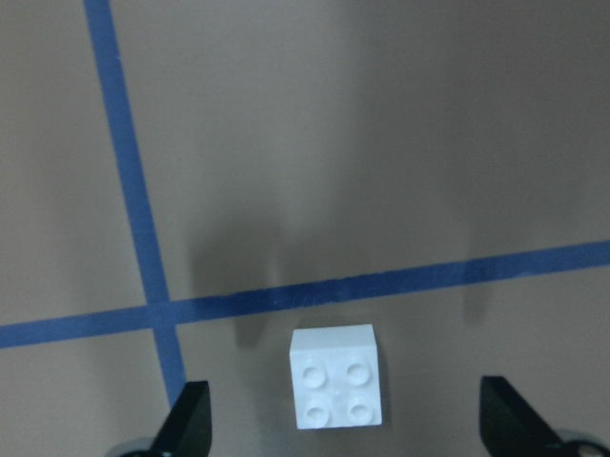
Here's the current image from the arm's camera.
**Question:** To line the tool tip up with the block, do you move up or down in the image?
(A) down (B) up
**Answer:** (B) up

**Question:** Give the horizontal offset in the image from the fingertips to the block. Report lengths in mm.
**Answer:** Left: 3 mm

